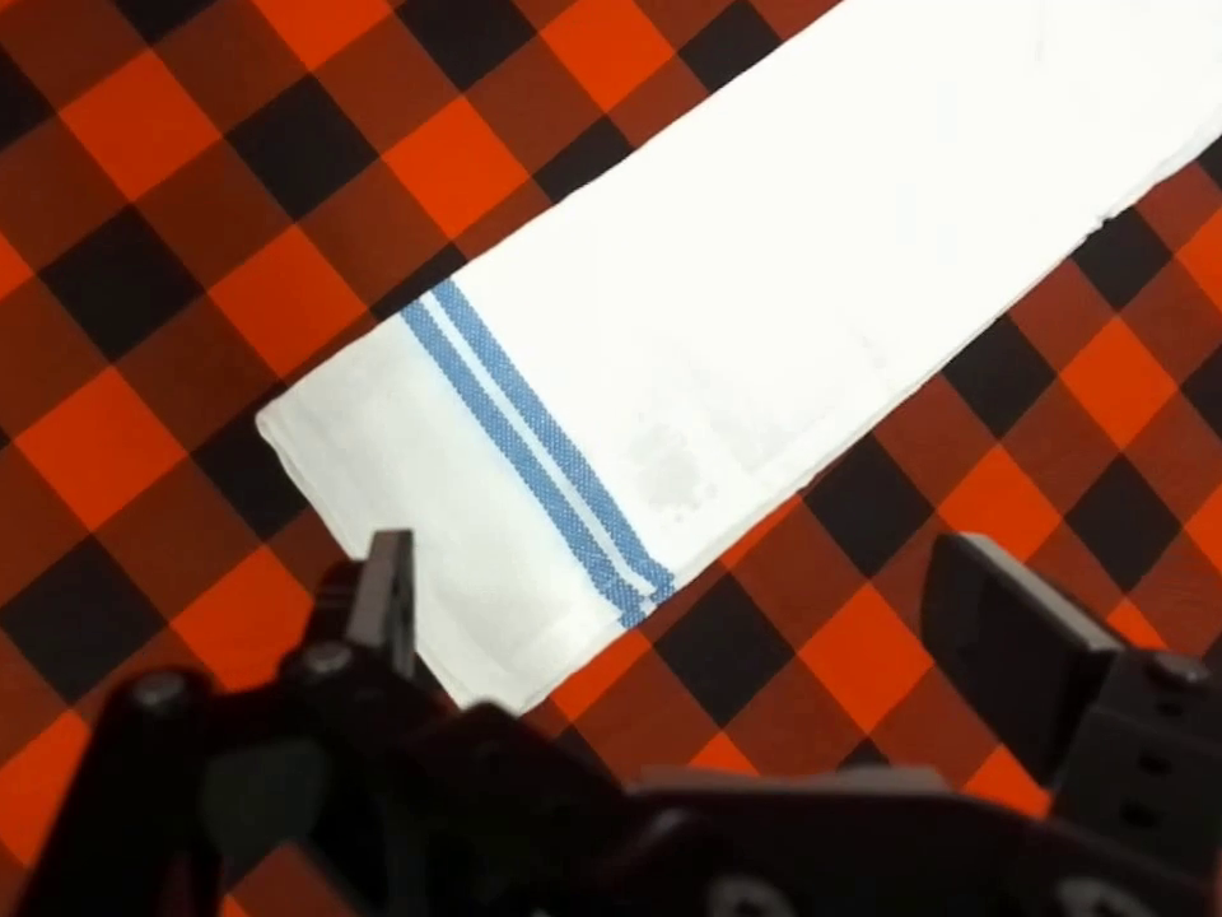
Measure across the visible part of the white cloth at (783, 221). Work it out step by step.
Actual span ≈ 13.9 cm
Edge pixels: (698, 106), (911, 395)
Span in pixels = √((911 - 698)² + (395 - 106)²) = 359 px
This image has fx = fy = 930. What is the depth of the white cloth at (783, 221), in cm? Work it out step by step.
Depth = focal length × actual span / span in pixels = 930 × 13.9 / 359 = 36.0 cm
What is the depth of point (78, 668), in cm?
30.8
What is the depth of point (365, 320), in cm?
33.5
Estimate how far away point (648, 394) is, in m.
0.345
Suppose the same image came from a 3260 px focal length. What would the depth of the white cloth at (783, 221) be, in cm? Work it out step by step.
Depth = focal length × actual span / span in pixels = 3260 × 13.9 / 359 = 126.2 cm
